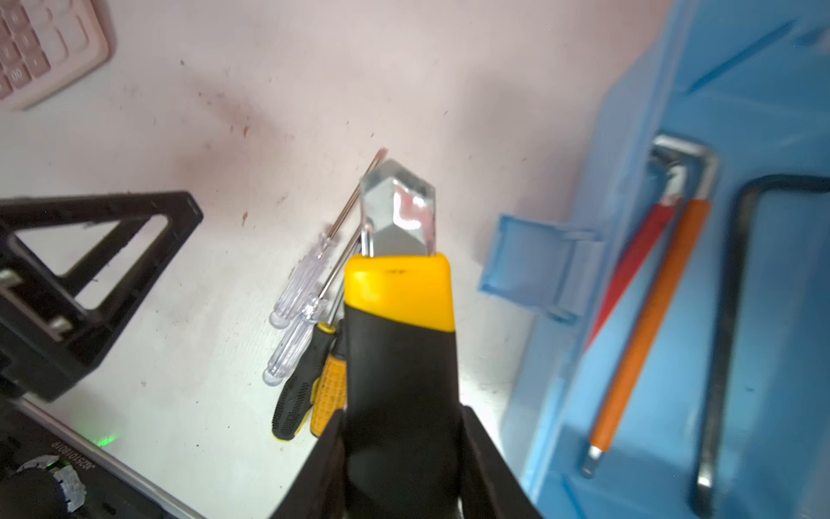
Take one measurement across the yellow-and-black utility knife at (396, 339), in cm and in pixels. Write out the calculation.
True size ≈ 3.0 cm
Edge pixels: (346, 339), (455, 339)
Apparent size = 455 − 346 = 109 px
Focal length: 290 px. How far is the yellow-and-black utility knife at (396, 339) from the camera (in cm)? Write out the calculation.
Distance from the camera = focal length × true size / apparent size = 290 × 3.0 / 109 = 8.0 cm
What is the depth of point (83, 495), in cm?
24.9
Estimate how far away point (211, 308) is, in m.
0.24
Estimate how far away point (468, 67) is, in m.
0.20
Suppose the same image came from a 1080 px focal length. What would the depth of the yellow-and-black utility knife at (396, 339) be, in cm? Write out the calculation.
Distance from the camera = focal length × true size / apparent size = 1080 × 3.0 / 109 = 29.7 cm
